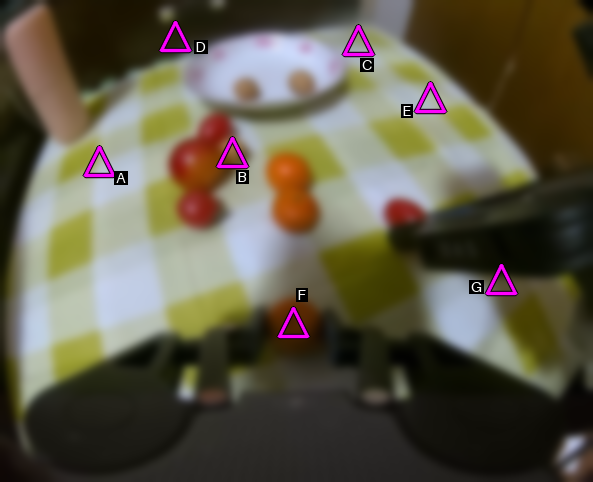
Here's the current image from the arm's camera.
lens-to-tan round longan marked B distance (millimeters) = 209
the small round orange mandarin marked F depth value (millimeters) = 139
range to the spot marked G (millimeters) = 187
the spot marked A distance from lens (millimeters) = 225
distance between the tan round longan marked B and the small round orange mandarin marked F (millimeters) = 144
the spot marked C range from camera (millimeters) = 343
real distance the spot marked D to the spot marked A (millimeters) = 236
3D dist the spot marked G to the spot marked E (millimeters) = 244
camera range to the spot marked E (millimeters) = 288
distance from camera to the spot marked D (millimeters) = 290
